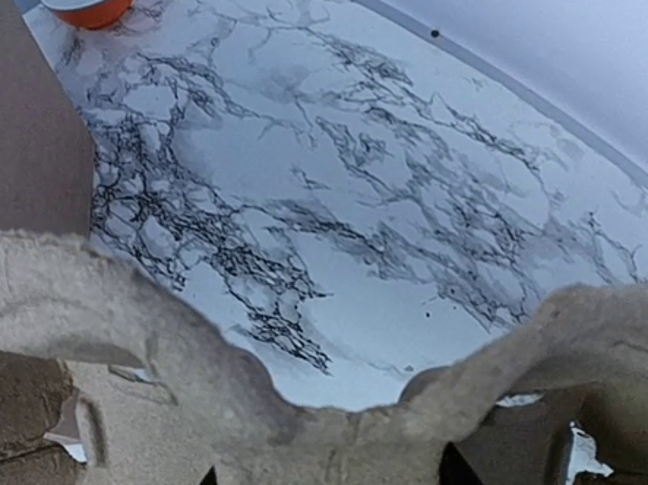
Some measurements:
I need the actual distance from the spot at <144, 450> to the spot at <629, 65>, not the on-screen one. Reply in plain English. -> Going straight from the spot at <144, 450> to the spot at <629, 65> covers 46.7 cm.
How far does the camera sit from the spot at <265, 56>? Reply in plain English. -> Looking through the camera, the spot at <265, 56> is about 46.9 cm away.
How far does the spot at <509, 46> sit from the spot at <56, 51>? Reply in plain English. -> Going straight from the spot at <56, 51> to the spot at <509, 46> covers 48.4 cm.
